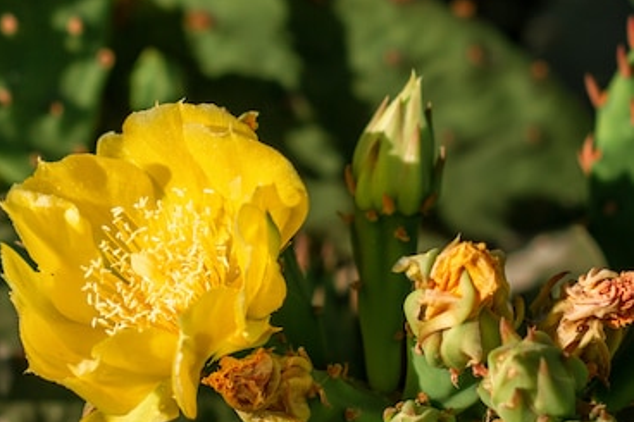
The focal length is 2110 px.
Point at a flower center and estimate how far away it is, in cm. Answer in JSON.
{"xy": [157, 262], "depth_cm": 44.4}
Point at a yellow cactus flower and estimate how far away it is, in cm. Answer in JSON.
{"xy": [150, 262], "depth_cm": 43.9}
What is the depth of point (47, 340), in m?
0.432
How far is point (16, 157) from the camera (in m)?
0.574
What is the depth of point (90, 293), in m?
0.443
